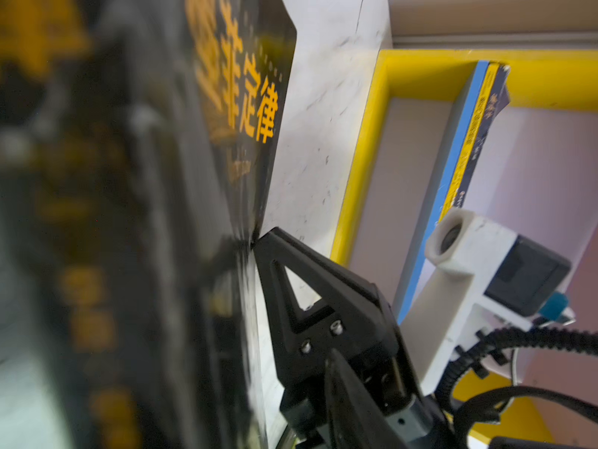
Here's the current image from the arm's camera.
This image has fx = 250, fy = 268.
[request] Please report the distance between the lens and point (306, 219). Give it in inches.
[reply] 11.5 in.
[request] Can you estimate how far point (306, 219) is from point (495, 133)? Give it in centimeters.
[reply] 46.7 cm.
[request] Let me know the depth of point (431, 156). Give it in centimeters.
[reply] 57.7 cm.
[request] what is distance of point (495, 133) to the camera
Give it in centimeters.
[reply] 52.9 cm.
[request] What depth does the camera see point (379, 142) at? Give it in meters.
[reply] 0.594 m.
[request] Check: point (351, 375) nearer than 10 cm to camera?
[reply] Yes.
